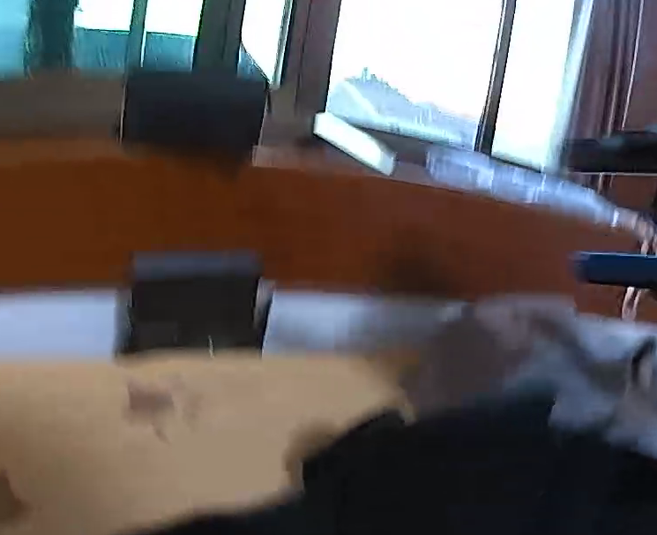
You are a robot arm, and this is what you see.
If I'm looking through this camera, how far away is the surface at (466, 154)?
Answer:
around 55.8 centimetres
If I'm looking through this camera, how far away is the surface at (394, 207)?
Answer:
around 44.9 centimetres
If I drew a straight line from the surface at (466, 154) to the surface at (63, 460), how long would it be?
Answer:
around 47.4 centimetres
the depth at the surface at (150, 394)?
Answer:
around 34.9 centimetres
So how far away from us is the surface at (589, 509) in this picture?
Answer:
around 22.6 centimetres
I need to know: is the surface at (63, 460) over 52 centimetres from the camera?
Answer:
no
